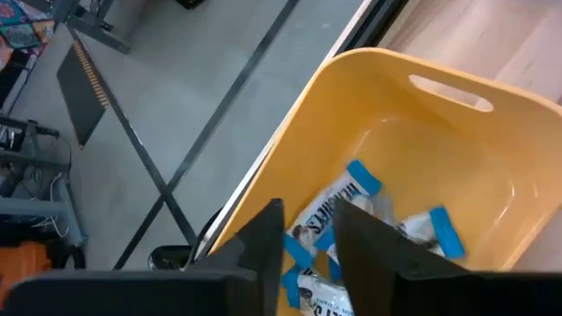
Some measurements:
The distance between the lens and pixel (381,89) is 0.20 metres.
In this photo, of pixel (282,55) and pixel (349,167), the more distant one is pixel (282,55).
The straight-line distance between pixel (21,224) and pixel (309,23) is 2.57 metres.
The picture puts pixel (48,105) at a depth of 3.13 metres.
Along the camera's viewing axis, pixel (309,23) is 1.38 metres out.
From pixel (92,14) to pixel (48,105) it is 1.45 metres.
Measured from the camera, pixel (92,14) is 2.28 metres away.
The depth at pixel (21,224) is 2.21 metres.
